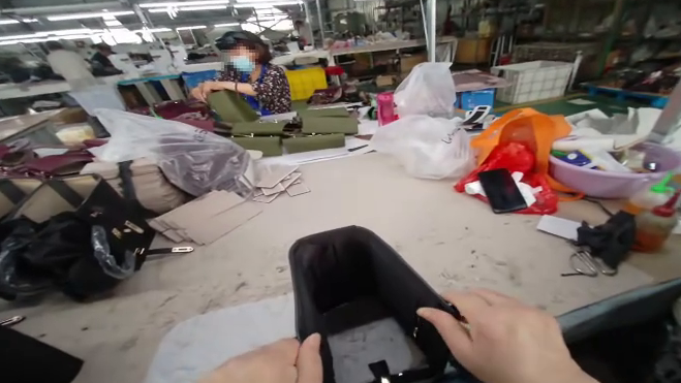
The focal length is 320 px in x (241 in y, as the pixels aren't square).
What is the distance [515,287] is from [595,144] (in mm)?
484

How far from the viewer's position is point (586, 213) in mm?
690

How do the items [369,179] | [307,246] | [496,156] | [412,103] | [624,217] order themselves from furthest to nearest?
[412,103] > [369,179] > [496,156] > [624,217] > [307,246]

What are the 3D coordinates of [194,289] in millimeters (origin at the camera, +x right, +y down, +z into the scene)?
(-279, 250, 630)

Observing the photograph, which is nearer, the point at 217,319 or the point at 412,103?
the point at 217,319

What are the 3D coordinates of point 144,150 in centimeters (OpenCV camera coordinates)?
(-46.9, -13.0, 81.6)

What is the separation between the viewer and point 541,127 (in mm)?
774

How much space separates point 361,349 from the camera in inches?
18.32

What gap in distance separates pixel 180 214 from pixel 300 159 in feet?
1.743

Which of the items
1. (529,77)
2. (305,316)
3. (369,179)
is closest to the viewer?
(305,316)

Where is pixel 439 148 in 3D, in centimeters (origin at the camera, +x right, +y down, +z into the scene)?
(27.1, -15.3, 85.4)

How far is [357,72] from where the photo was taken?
5944 mm

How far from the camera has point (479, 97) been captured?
225.0 centimetres

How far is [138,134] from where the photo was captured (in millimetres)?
823

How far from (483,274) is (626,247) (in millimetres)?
268

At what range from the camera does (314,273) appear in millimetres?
440

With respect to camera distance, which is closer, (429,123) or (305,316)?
(305,316)

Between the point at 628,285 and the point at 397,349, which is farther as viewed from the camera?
the point at 628,285

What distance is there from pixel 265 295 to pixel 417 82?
123.8 cm

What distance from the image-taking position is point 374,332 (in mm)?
493

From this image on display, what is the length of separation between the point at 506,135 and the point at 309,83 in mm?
4576

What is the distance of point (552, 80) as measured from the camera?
3791 mm

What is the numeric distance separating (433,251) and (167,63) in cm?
520.6
